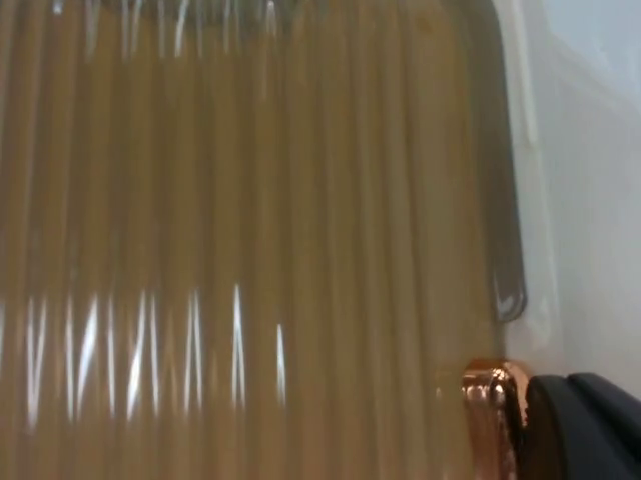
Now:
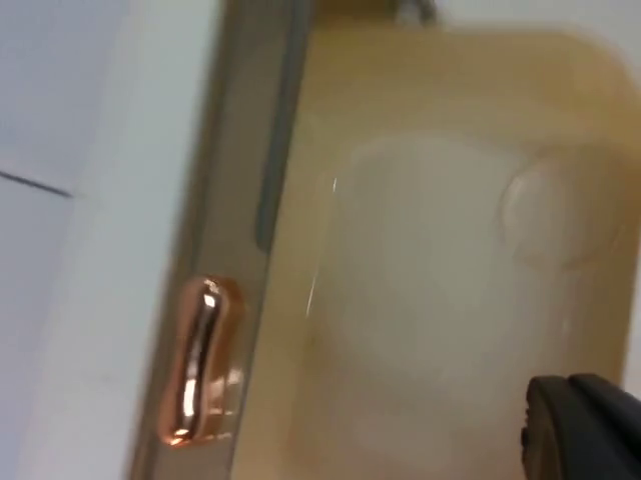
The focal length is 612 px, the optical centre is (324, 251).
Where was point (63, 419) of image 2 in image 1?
out of view
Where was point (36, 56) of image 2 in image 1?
out of view
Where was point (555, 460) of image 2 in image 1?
on the gripper
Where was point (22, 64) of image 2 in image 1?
out of view
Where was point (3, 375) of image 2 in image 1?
out of view
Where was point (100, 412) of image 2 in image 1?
out of view
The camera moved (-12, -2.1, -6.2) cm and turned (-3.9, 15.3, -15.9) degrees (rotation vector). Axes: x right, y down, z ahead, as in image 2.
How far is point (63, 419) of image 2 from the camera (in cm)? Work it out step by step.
Match in image 1: out of view, so can't triangulate
Depth by eye ≈ 49.7 cm
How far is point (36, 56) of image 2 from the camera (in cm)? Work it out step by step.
Match in image 1: out of view, so can't triangulate
Depth by eye ≈ 37.8 cm
